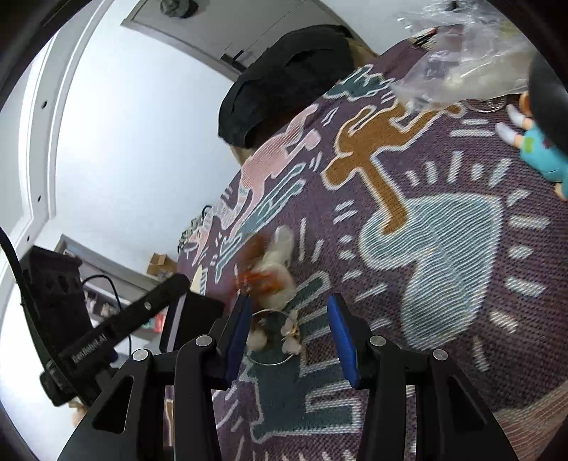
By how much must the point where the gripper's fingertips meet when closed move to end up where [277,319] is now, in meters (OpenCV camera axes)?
(-0.011, 0.036, 0.073)

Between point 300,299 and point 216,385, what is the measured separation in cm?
13.4

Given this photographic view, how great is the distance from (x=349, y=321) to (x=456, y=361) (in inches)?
2.83

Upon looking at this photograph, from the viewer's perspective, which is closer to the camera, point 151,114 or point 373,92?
point 373,92

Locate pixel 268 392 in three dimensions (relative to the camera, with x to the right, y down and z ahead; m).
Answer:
(-0.018, 0.136, 0.167)

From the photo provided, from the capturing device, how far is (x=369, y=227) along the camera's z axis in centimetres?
16.7

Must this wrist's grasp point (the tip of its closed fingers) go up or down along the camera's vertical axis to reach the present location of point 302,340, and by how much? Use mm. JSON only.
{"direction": "down", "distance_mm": 44}

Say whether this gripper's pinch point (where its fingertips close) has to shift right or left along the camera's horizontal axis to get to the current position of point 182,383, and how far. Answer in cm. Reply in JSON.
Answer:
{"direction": "left", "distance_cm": 3.4}

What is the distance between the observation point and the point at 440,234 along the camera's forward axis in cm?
11.8

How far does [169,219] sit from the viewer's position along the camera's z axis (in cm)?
198.1

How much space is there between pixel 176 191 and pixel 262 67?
1.601 metres

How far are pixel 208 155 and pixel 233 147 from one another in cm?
117.9

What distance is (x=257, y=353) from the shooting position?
0.663 feet

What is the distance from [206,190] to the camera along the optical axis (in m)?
1.810

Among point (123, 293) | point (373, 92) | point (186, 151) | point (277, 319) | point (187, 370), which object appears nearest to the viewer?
point (187, 370)

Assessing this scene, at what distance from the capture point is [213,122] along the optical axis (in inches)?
54.27

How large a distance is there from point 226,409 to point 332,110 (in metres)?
0.443

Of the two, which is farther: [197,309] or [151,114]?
[151,114]

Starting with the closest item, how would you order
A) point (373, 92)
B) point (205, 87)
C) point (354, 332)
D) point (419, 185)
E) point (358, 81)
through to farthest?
point (354, 332) < point (419, 185) < point (373, 92) < point (358, 81) < point (205, 87)

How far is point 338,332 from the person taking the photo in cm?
8.8

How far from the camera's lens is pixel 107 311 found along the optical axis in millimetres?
2763

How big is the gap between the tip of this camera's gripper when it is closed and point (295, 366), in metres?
0.073

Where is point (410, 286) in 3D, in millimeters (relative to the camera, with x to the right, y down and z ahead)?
(78, 27, 122)

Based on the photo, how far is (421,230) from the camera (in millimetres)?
130

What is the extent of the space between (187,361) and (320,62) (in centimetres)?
59.6

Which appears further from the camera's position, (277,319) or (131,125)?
(131,125)

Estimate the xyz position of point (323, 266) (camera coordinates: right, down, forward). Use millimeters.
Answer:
(31, 19, 189)
